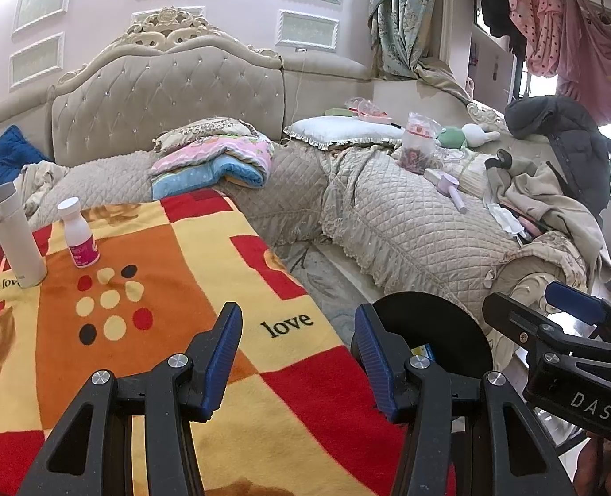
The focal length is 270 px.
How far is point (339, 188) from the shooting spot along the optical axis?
117.9 centimetres

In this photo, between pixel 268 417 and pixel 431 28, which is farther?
pixel 431 28

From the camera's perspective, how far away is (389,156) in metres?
1.306

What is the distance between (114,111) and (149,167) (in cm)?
55.7

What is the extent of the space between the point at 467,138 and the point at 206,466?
4.845ft

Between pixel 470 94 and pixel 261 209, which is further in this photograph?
pixel 470 94

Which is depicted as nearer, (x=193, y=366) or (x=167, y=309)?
(x=193, y=366)

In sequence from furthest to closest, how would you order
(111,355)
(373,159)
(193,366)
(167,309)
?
(373,159) → (167,309) → (111,355) → (193,366)

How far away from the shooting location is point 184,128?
1032 millimetres

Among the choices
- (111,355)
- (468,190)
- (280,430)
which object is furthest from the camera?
(468,190)

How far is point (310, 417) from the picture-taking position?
8.01 inches

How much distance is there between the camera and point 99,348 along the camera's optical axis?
22.8cm

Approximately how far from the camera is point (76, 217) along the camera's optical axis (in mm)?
300

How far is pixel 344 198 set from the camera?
1162 millimetres

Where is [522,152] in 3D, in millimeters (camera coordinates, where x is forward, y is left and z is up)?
(918, -1023, 442)

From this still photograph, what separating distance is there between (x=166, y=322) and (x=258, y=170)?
819 mm

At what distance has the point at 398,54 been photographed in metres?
1.480

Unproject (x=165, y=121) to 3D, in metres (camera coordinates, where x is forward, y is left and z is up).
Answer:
(1.243, 0.767, 0.694)

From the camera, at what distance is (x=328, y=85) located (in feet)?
5.431

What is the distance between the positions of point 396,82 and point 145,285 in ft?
6.552

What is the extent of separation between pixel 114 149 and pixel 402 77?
1.957 m

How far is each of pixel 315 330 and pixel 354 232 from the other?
866 mm

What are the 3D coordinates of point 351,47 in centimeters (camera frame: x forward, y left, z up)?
(169.4, -37.5, 156.6)
